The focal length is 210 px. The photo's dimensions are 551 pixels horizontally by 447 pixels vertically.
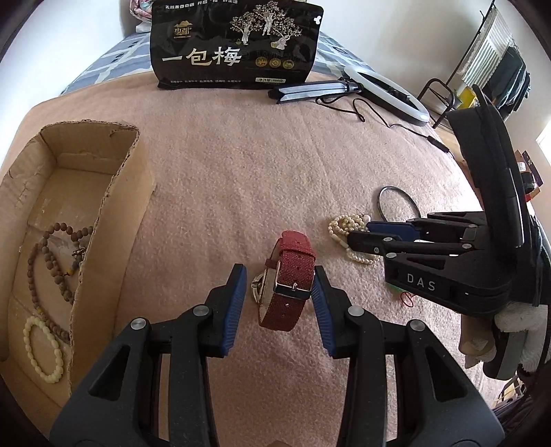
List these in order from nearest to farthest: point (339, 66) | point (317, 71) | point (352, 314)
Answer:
point (352, 314), point (317, 71), point (339, 66)

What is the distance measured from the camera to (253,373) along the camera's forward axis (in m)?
0.12

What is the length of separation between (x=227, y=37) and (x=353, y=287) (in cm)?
33.2

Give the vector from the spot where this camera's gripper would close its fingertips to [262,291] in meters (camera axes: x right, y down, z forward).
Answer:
(-0.009, 0.018, 0.012)

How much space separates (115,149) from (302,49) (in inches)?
10.63

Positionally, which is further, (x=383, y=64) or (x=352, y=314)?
(x=383, y=64)

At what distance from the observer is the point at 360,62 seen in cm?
63.1

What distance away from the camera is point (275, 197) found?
0.19 metres

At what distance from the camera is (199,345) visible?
62 millimetres

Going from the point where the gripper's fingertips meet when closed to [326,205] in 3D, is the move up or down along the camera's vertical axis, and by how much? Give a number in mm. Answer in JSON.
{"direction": "up", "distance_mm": 45}

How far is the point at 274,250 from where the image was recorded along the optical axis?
0.482 feet

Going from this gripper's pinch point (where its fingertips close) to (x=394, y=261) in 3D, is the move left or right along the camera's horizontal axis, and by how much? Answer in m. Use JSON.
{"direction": "right", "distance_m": 0.069}

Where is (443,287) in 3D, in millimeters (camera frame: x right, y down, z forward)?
(85, 36, 79)

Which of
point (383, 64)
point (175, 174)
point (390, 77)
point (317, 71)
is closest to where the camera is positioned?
point (175, 174)

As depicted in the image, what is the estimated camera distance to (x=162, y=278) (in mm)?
135

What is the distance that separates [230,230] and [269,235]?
0.03 metres

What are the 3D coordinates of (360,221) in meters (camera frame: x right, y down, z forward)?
(0.082, 0.005, 0.195)

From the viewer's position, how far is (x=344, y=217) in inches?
7.57

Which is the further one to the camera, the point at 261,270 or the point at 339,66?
the point at 339,66

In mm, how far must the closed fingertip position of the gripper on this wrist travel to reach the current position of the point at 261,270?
28

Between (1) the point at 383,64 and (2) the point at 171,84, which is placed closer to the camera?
(2) the point at 171,84

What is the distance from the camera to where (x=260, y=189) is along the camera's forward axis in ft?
0.63

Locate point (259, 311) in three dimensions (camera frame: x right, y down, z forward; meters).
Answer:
(-0.011, 0.064, 0.133)

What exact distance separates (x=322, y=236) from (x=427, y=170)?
0.851ft

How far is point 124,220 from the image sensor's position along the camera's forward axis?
11.8 centimetres

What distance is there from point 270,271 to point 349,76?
1.543 feet

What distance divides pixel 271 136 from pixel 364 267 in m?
0.17
